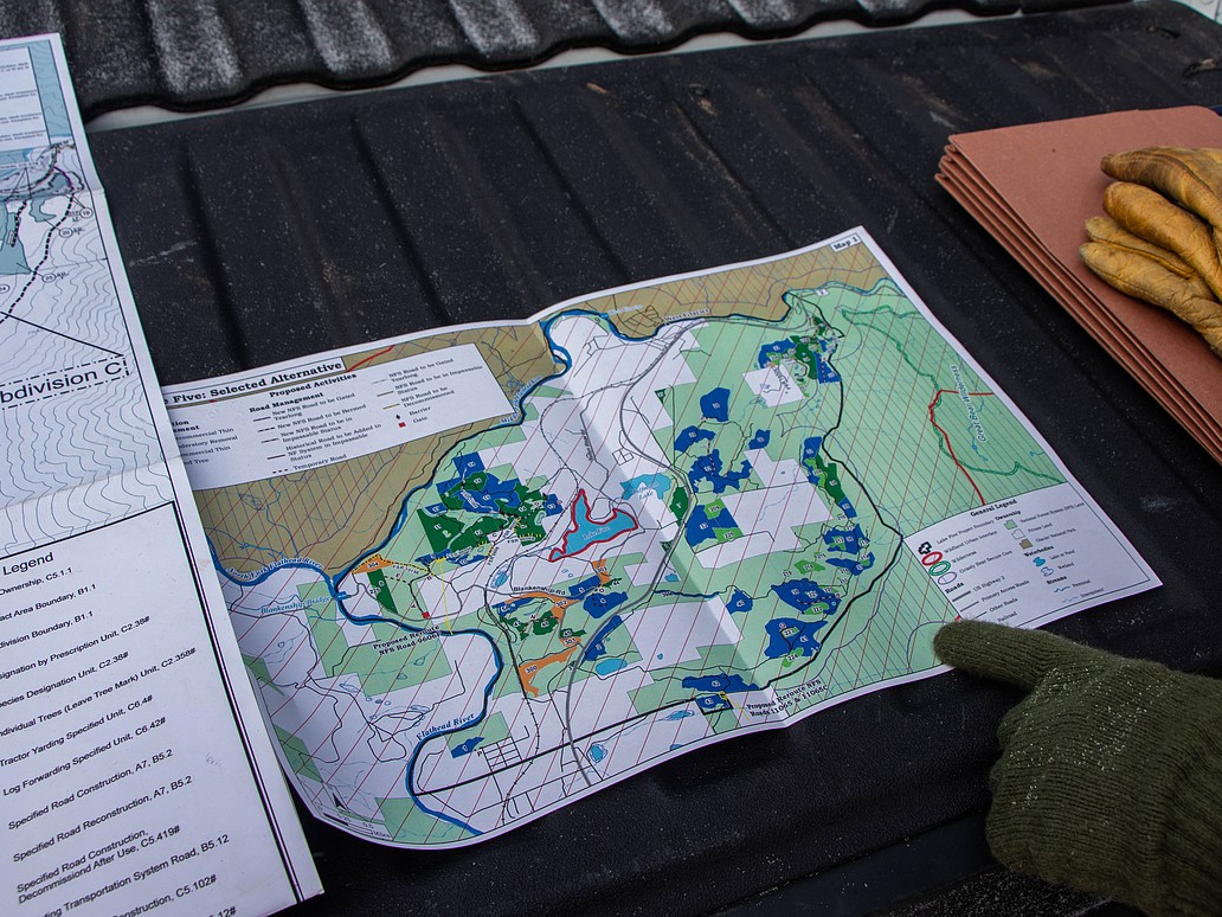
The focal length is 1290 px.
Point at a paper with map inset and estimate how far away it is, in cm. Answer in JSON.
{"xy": [621, 533], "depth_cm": 61.2}
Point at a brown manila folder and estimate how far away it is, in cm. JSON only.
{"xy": [1132, 332], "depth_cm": 71.9}
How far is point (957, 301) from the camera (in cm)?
76.1
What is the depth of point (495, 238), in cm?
72.9
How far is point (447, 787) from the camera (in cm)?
53.1
